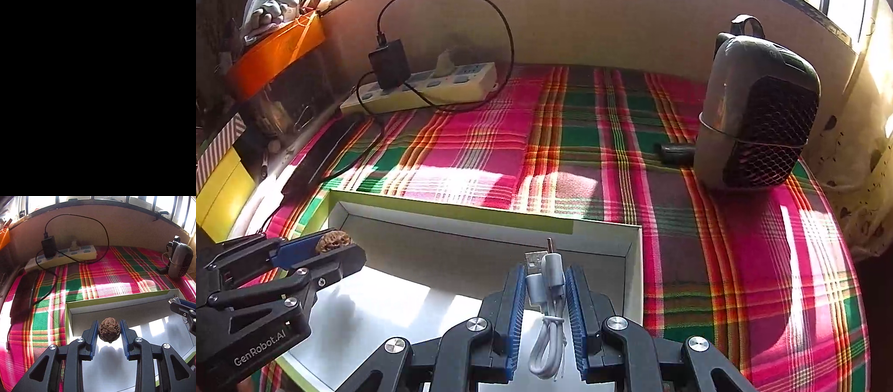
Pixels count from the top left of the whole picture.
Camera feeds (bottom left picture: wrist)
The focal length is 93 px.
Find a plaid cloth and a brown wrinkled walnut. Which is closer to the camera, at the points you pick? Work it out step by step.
Plaid cloth: pixel (109, 274), depth ≈ 23.7 cm
Brown wrinkled walnut: pixel (109, 329), depth ≈ 10.1 cm
Depths: 10.1 < 23.7
Closer: brown wrinkled walnut
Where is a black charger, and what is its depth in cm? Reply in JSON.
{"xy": [48, 246], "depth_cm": 20.9}
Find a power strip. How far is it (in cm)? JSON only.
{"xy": [60, 257], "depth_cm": 23.5}
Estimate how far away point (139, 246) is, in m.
0.404
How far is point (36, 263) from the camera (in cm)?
21.0
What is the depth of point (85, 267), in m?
0.246
